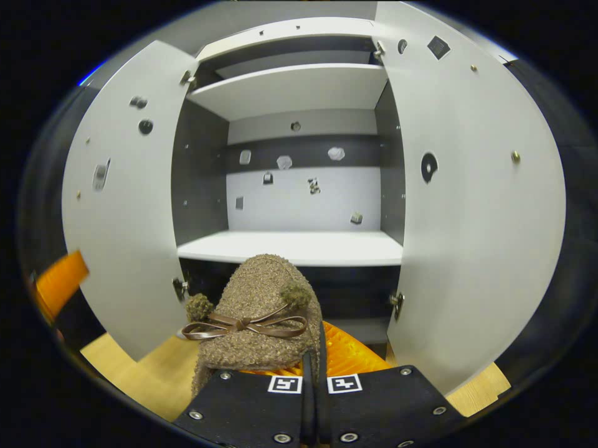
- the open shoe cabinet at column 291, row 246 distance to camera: 17 inches
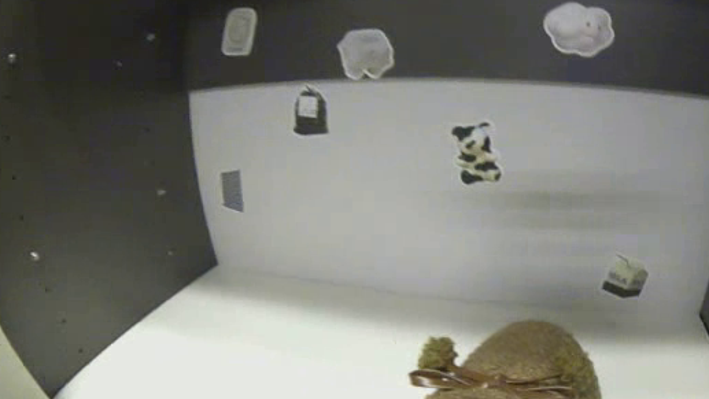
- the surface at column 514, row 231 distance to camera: 13 inches
